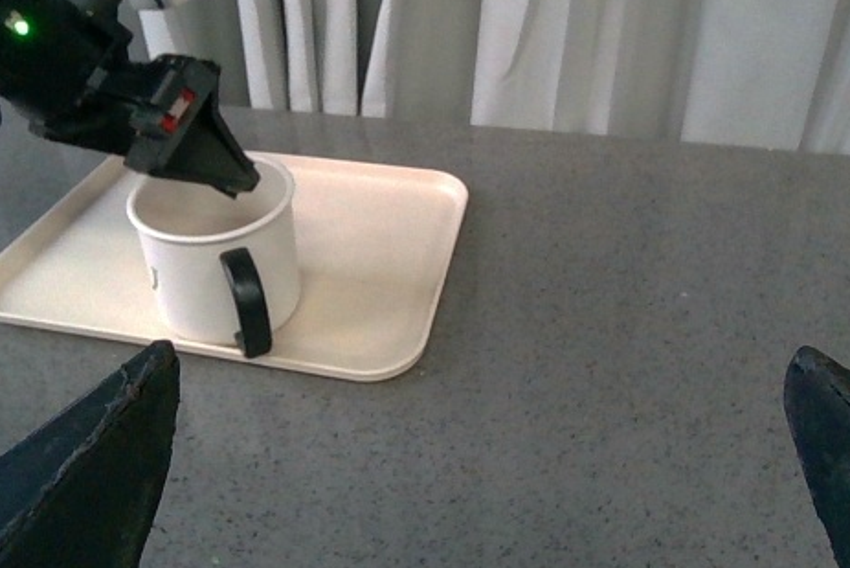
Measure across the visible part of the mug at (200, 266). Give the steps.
Real size ≈ 8.6 cm
Edge pixels: (149, 276), (295, 249)
Size in the image = √((295 − 149)² + (276 − 249)²) = 148 px
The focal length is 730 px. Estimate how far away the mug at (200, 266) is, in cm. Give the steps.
Distance from the camera = focal length × real size / size in the image = 730 × 8.6 / 148 = 42.4 cm
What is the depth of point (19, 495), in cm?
6.9
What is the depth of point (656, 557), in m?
0.322
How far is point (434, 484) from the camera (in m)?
0.356
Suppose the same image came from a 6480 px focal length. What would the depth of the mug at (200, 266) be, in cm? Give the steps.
Distance from the camera = focal length × real size / size in the image = 6480 × 8.6 / 148 = 376.5 cm
